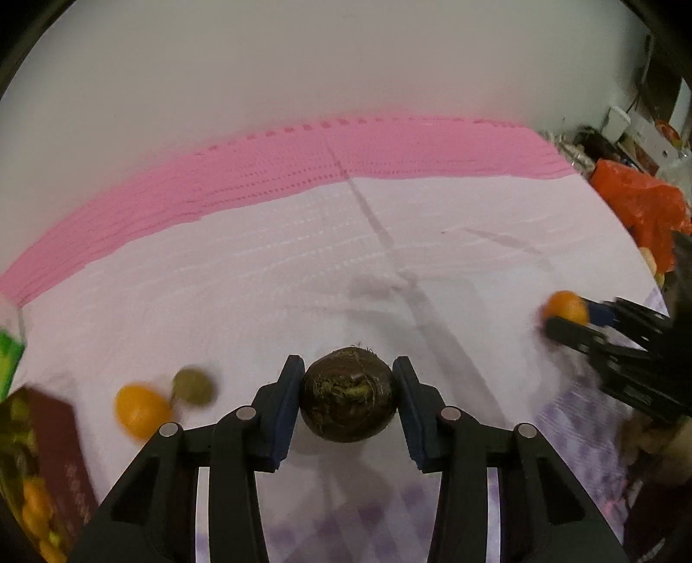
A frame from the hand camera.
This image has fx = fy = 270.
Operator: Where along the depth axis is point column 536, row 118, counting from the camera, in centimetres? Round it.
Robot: ~39 centimetres
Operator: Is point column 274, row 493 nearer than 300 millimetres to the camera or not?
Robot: Yes
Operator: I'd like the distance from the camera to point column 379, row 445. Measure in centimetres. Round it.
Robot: ~12 centimetres
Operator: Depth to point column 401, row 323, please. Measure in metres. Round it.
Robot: ~0.16 metres
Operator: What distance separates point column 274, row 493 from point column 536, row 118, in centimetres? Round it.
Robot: ~74 centimetres
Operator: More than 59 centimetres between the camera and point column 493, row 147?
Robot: No
